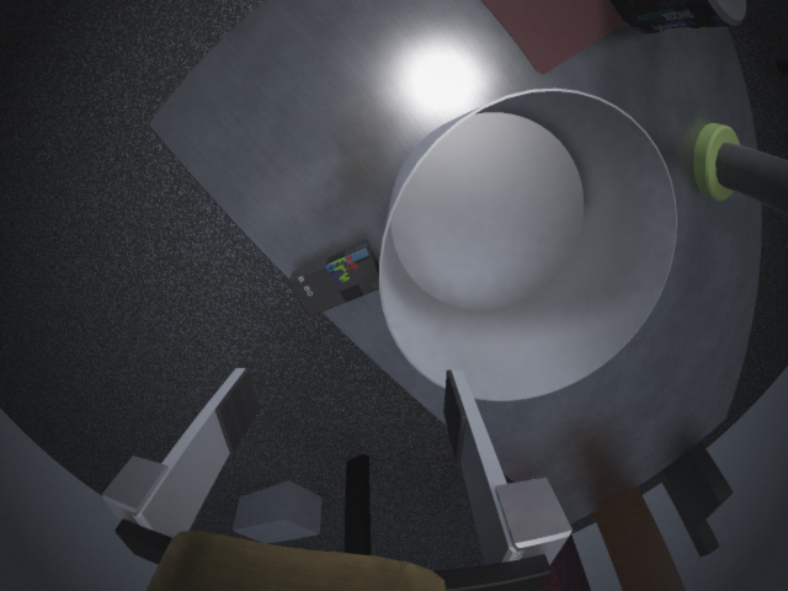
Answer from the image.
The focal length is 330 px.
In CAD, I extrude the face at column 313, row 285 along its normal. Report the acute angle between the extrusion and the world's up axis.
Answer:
0 degrees.
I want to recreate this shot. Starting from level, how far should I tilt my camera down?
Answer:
60 degrees.
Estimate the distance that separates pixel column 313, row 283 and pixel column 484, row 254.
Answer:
5.7 inches.
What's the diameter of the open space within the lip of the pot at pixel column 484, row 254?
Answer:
7.6 inches.
